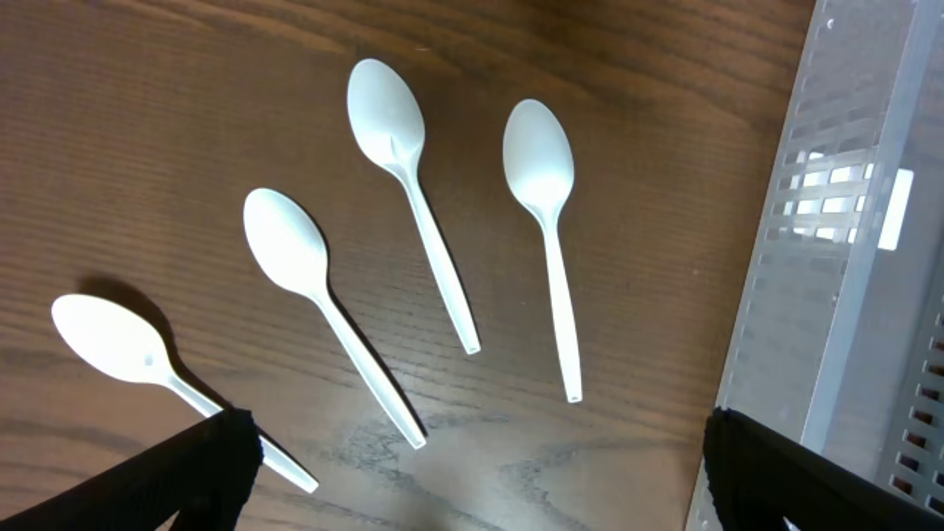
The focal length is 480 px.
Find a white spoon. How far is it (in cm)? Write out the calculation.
Location: (283, 235)
Edge pixels: (251, 191), (421, 445)
Apparent size = √((421 - 251)² + (445 - 191)²) = 306 px
Actual size ≈ 17.0 cm
Depth = focal length × actual size / apparent size = 480 × 17.0 / 306 = 26.7 cm
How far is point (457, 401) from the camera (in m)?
0.274
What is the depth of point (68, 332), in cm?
25.3
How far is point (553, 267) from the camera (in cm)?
26.8
